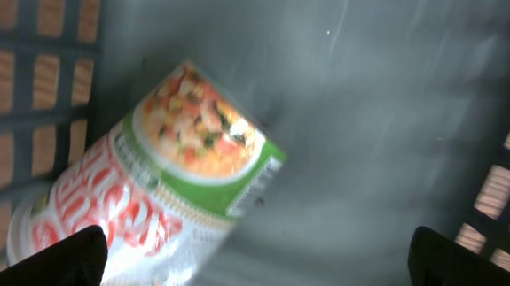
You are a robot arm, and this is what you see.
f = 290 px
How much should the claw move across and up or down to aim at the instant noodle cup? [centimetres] Left 3.6 centimetres and up 0.4 centimetres.
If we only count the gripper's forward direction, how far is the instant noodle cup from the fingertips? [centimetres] 2.8 centimetres.
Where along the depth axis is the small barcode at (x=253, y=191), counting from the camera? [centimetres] 13.3 centimetres.
